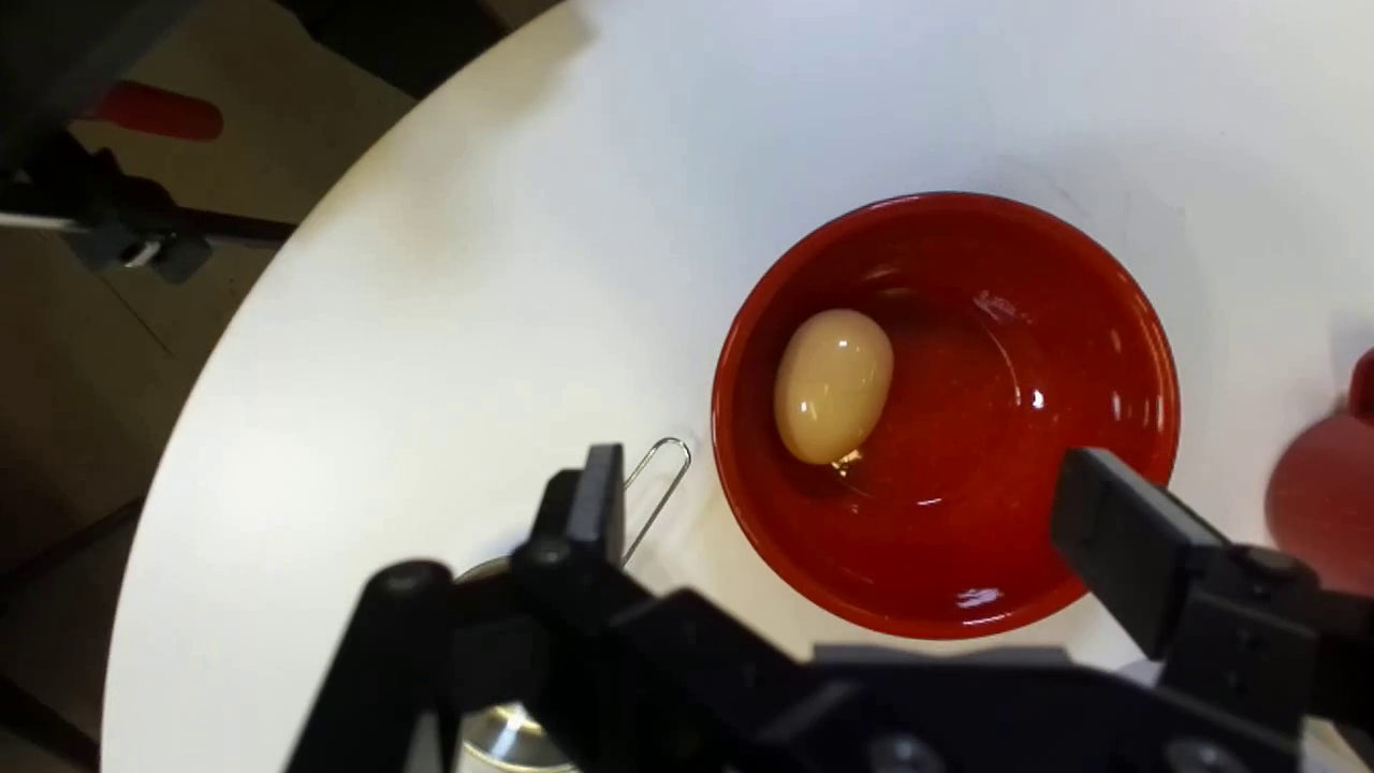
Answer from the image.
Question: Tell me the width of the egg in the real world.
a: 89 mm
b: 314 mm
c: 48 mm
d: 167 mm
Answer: c

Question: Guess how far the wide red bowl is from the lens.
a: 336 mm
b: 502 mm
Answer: a

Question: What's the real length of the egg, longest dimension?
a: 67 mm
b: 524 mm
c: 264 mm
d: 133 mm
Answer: a

